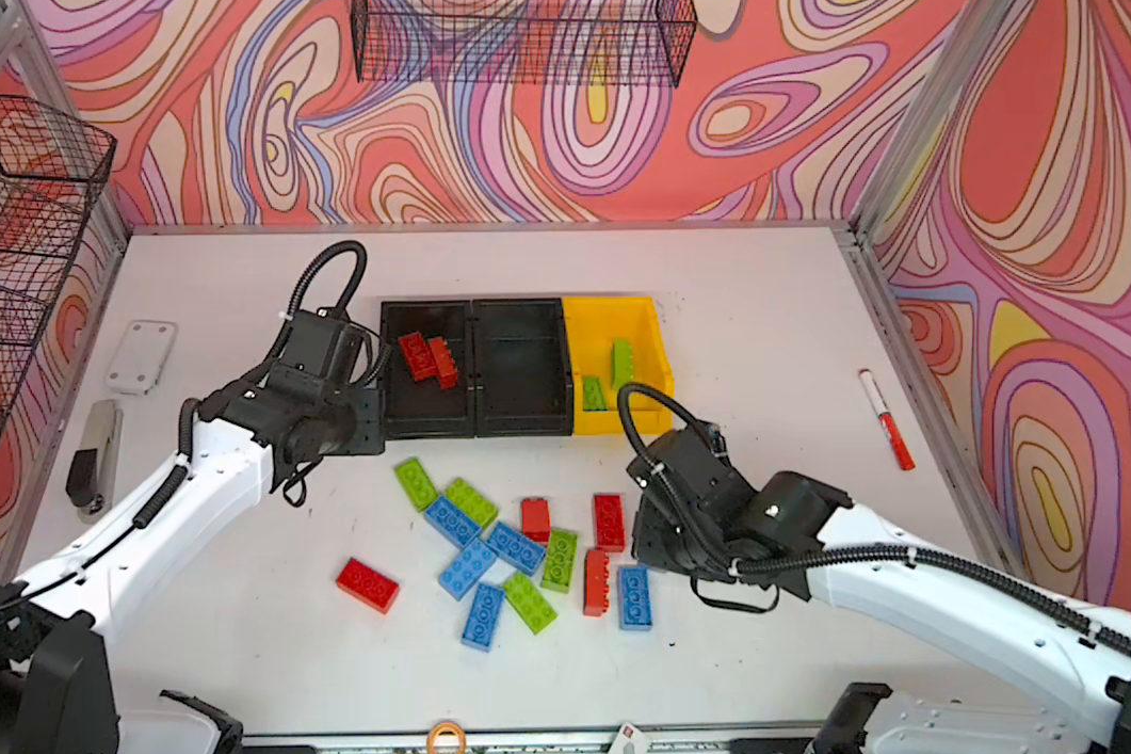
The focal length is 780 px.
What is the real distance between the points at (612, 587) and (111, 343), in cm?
74.4
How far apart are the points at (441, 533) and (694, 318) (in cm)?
48.8
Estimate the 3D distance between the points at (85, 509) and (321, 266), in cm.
49.4
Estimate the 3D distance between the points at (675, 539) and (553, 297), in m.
0.432
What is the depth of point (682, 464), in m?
0.635
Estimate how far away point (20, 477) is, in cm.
100.3
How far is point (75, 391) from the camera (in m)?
1.072
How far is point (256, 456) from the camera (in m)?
0.559
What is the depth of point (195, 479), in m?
0.527
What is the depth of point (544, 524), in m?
0.895
